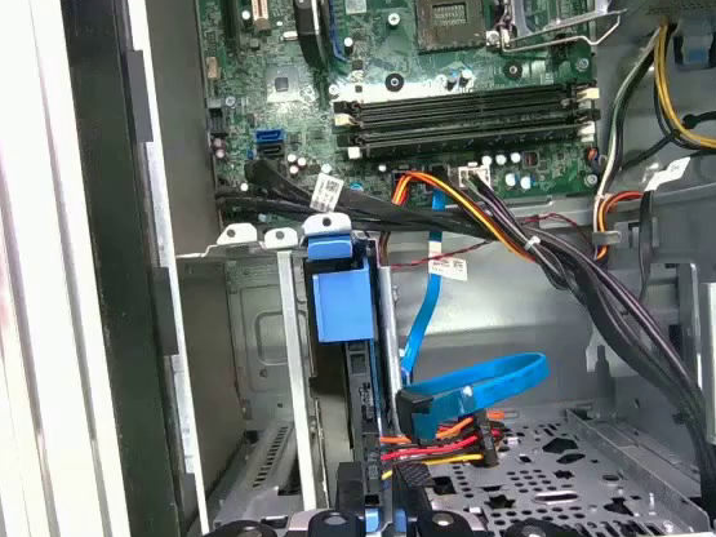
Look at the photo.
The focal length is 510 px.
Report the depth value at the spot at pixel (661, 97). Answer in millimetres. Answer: Depth: 313mm.
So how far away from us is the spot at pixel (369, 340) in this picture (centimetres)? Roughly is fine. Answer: Estimated at 18cm.
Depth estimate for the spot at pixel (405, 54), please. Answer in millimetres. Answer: Its depth is about 314mm.
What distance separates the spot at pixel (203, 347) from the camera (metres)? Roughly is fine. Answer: Approximately 0.27m.
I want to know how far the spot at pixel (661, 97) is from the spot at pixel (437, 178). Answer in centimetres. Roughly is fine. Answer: Around 16cm, point to point.
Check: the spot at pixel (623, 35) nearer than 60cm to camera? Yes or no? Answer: Yes
